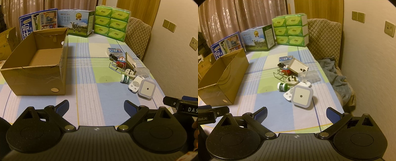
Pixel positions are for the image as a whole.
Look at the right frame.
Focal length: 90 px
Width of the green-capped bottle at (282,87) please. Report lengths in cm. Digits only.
4.2

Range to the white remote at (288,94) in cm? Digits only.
33.3

